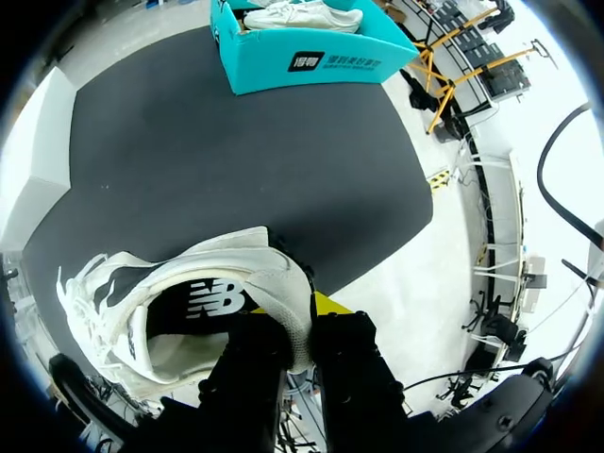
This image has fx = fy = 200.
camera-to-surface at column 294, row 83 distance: 33.2cm
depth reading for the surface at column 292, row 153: 33.8cm
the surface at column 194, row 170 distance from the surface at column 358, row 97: 38.6cm
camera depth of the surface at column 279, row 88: 33.2cm
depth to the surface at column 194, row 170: 28.4cm
